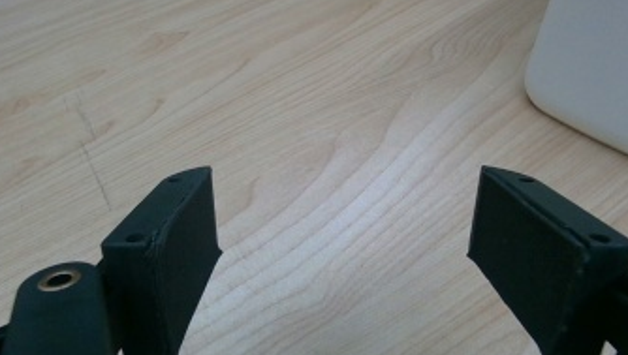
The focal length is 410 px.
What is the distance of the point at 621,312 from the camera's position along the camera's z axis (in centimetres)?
7.0

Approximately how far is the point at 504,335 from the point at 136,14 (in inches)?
13.47

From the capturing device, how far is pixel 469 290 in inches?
6.72

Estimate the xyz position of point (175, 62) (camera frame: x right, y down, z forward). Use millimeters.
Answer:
(-97, -80, 287)

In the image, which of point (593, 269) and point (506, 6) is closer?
point (593, 269)

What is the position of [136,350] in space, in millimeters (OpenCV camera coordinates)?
(-34, 33, 76)

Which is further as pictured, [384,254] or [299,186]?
[299,186]

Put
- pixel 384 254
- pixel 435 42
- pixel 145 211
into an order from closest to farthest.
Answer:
pixel 145 211 → pixel 384 254 → pixel 435 42

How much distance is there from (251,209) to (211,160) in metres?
0.042

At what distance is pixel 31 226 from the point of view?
0.208 metres

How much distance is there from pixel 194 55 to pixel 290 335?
0.689 ft

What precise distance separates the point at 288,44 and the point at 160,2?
0.131 m

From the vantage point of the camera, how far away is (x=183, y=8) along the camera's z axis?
33.2 cm

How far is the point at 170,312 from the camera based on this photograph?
7.7 cm

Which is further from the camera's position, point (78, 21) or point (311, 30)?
point (78, 21)

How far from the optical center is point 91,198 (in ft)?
0.711

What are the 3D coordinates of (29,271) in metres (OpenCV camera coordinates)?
(-0.136, 0.045, 0.192)

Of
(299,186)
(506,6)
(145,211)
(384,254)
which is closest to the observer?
(145,211)

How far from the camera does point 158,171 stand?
0.224m

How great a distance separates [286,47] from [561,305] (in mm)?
249

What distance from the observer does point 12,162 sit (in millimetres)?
238

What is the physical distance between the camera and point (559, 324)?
0.075 metres

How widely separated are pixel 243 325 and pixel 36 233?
12.3 cm
